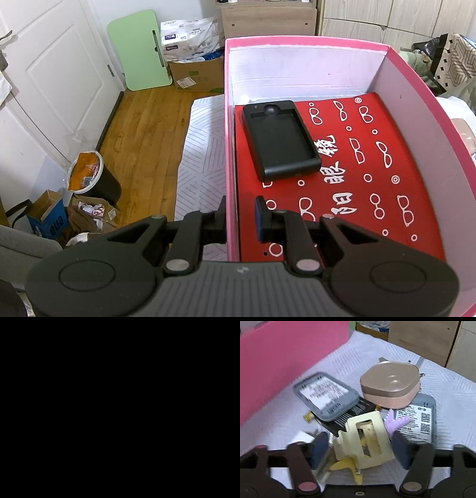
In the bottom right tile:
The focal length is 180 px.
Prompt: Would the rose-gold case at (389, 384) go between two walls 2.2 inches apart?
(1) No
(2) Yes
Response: 1

